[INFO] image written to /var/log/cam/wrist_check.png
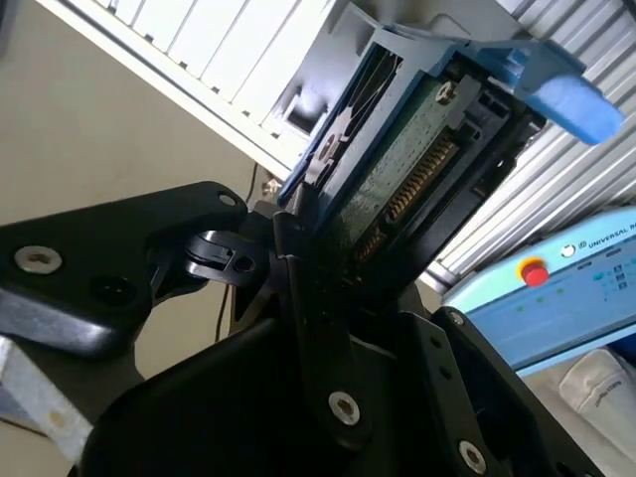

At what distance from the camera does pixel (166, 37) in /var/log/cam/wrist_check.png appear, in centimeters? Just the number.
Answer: 41.1
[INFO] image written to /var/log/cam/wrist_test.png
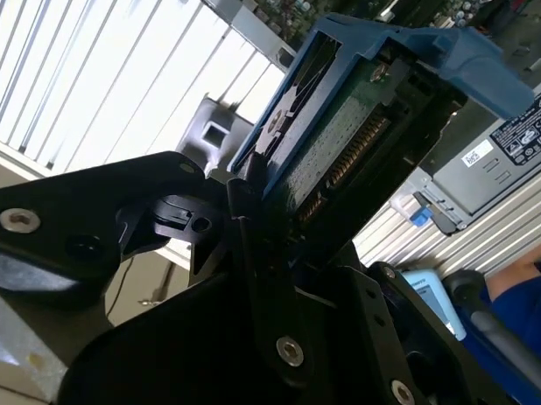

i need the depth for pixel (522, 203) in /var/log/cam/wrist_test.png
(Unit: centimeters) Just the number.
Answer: 55.1
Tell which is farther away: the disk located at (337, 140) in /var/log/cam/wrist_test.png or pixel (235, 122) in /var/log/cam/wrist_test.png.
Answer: pixel (235, 122) in /var/log/cam/wrist_test.png
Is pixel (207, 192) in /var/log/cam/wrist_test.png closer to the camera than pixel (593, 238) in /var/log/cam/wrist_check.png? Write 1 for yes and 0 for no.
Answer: 1
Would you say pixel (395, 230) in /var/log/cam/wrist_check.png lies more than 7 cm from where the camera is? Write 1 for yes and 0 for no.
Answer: 1
